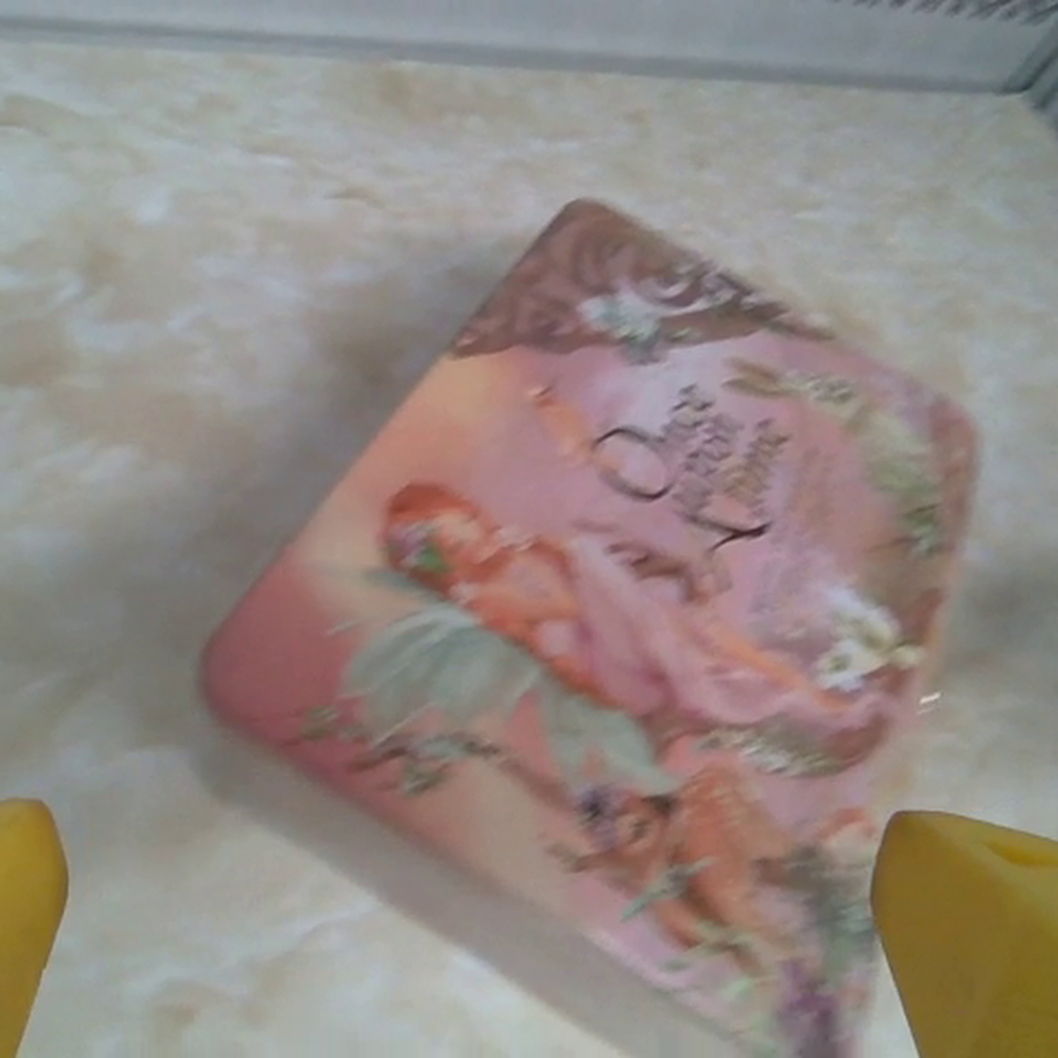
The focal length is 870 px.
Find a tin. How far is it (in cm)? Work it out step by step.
Position in the image: (609, 662)
Opposite edges: (387, 420), (907, 785)
Span in pixels = sqrt((907 - 387)^2 + (785 - 420)^2) = 635 px
Actual span: about 17.8 cm
Depth = focal length * actual span / span in pixels = 870 * 17.8 / 635 = 24.4 cm
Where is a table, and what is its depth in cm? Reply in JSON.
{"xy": [36, 331], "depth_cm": 34.0}
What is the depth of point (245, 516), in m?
0.323
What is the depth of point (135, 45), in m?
0.453
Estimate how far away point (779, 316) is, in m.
0.326
